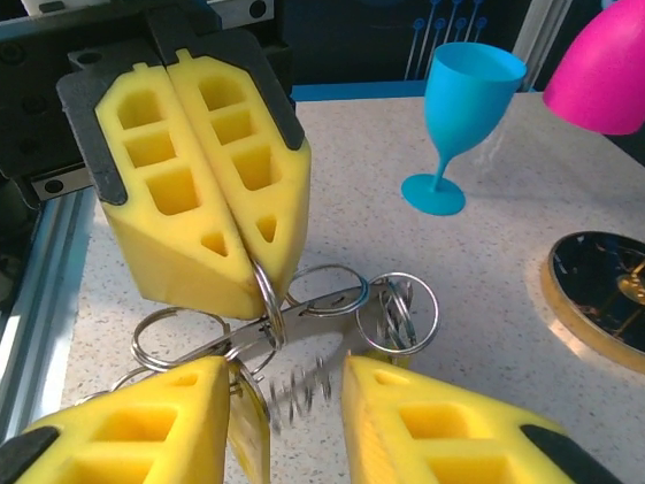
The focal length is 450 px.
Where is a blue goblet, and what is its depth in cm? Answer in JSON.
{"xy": [475, 109], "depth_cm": 41.1}
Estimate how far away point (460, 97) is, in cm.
40.6
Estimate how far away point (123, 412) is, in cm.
7.1
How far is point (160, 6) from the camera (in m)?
0.125
